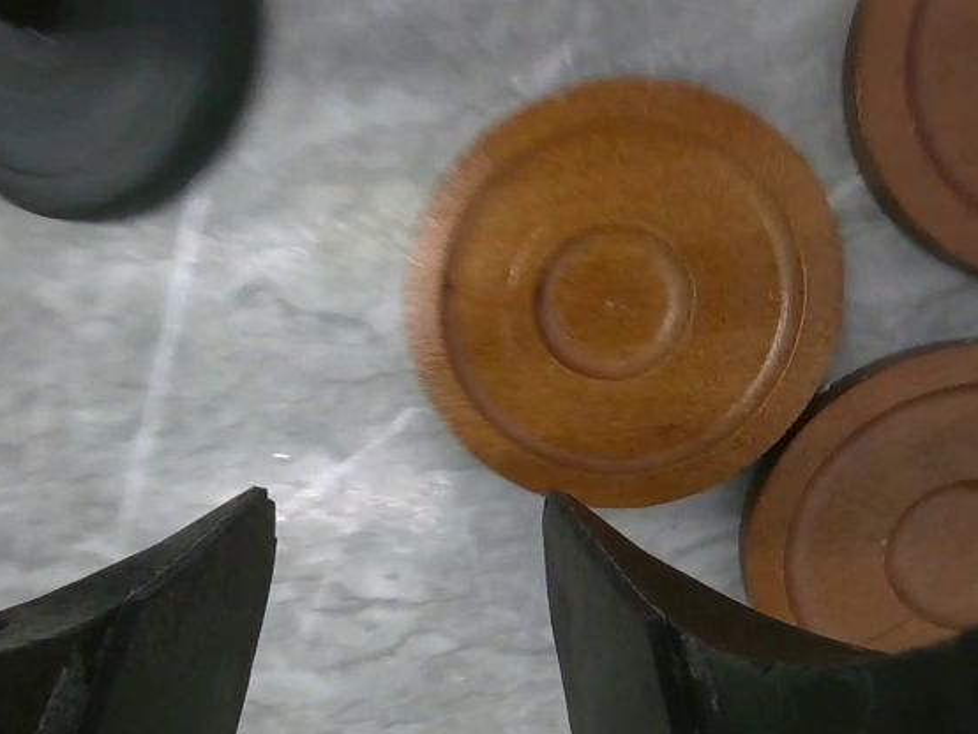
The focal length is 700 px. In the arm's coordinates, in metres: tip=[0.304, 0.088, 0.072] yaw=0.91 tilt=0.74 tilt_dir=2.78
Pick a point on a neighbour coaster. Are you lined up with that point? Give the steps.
Neighbour coaster: at (880, 503)
Going straight down, the gripper lands at: (468, 448)
Offset right in the image ≈ 0.108 m
Offset up in the image ≈ -0.007 m
Image right, in the arm's axes = (cos(yaw), sin(yaw)) = (cos(0.91), sin(0.91)) = (0.614, 0.790)
Image up, in the arm's axes = (-sin(yaw), cos(yaw)) = (-0.790, 0.614)
Move = offset right × image right + offset up × image up = 0.108 × (0.614, 0.790) + (-0.007) × (-0.790, 0.614) = (0.072, 0.081) m
Target = tip + move = (0.304, 0.088) + (0.072, 0.081) = (0.376, 0.169) m
Distance to move = √(0.072² + 0.081²) = 0.108 m
Lined up (within 0.02 m)? 0.108 ≥ 0.02, so no
